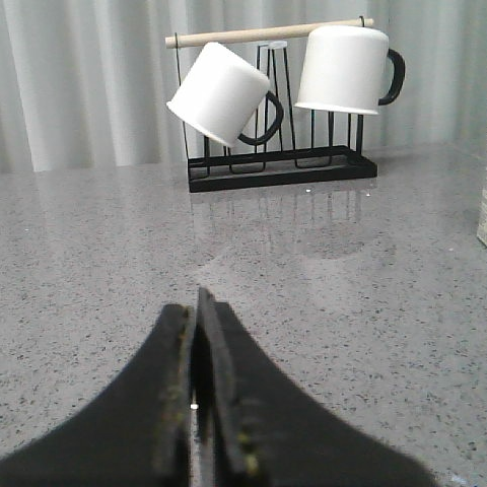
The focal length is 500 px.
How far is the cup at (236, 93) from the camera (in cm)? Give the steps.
Physical size ≈ 8.7 cm
Edge pixels: (208, 136), (254, 68)
Size in the image = sqrt((254 - 208)^2 + (136 - 68)^2) = 82 px
Distance from the camera = focal length * physical size / size in the image = 500 * 8.7 / 82 = 53.0 cm
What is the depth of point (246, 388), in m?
0.08
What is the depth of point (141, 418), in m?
0.07
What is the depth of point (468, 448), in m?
0.21
